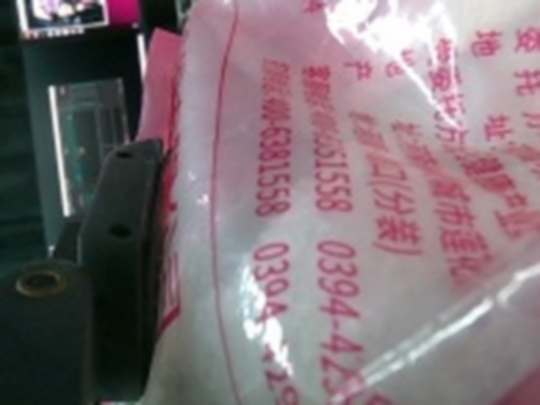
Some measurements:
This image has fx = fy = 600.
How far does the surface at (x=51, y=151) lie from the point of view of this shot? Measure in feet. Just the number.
8.4

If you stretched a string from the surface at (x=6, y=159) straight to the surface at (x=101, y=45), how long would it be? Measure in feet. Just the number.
2.6

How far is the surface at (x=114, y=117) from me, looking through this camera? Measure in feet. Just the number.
8.4

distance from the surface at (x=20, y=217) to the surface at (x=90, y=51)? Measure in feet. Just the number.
3.1

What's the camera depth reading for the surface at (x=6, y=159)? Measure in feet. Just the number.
9.3

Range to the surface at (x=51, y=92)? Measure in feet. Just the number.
8.3

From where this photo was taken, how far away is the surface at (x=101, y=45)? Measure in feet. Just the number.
8.2

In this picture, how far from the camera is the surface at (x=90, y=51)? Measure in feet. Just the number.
8.2

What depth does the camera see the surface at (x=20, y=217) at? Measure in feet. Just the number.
9.5

